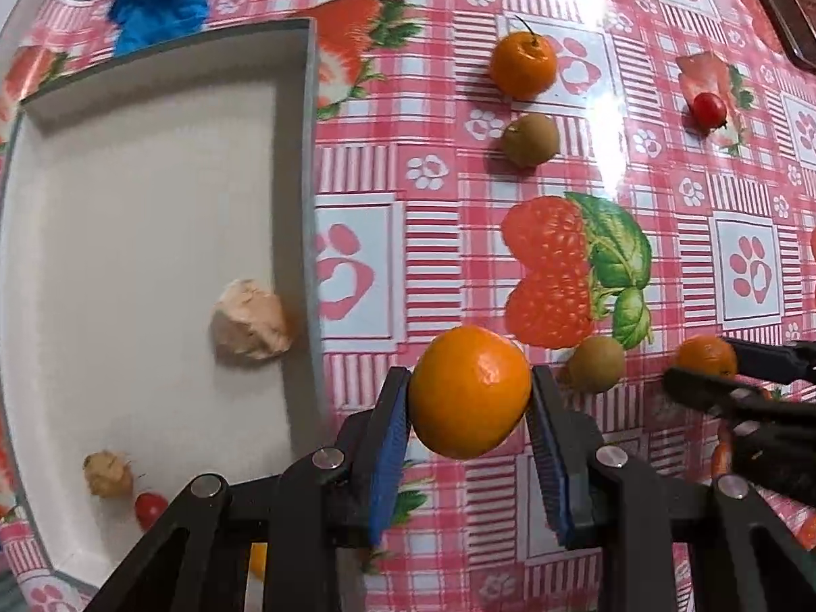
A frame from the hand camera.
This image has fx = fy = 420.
### A graduated filter darkens the photo progressively toward its top edge. Which of the cherry tomato at (153, 504) or the orange at (468, 398) gets darkened more?
The orange

### Which border of the frame, left or right, lies nearest the cherry tomato at (153, 504)?
Left

### In the camera view, does sliding the orange at (468, 398) toward the cherry tomato at (153, 504) mean moving it left or right?
Left

